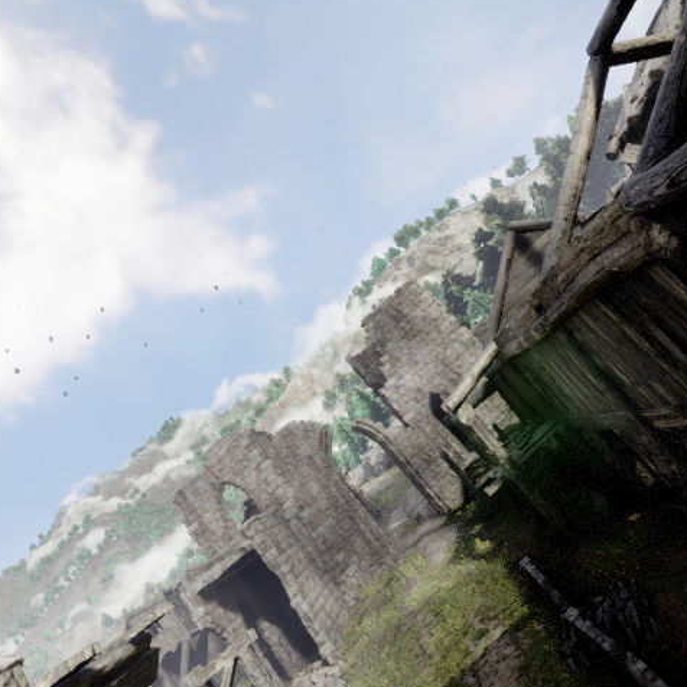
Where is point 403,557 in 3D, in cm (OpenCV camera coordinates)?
(297, 1074, 2293)

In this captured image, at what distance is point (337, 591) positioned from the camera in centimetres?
2319

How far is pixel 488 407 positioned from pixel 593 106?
17.5 metres

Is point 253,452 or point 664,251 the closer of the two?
point 664,251

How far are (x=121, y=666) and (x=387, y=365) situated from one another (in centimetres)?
2112

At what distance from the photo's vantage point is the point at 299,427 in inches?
1030

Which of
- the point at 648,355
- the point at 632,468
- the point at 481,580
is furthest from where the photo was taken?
the point at 481,580

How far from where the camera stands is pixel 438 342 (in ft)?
86.2

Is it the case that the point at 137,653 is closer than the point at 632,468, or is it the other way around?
the point at 137,653

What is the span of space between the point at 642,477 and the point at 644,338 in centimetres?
630

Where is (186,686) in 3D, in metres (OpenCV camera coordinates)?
(-2.75, 6.02, 7.95)

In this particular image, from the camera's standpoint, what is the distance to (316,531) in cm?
2425

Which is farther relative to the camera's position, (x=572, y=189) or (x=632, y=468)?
(x=632, y=468)

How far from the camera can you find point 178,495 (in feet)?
84.9

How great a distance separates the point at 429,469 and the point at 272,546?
9.11 m

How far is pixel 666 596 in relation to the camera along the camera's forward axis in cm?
868

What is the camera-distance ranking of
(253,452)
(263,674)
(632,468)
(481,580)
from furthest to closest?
(253,452) → (263,674) → (481,580) → (632,468)

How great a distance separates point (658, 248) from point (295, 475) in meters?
23.0

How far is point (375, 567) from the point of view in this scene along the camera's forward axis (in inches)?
937

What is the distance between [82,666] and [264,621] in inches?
753

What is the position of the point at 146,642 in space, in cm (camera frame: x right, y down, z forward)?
(-293, 446, 674)

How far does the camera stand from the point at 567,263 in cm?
727

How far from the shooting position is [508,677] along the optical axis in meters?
9.78
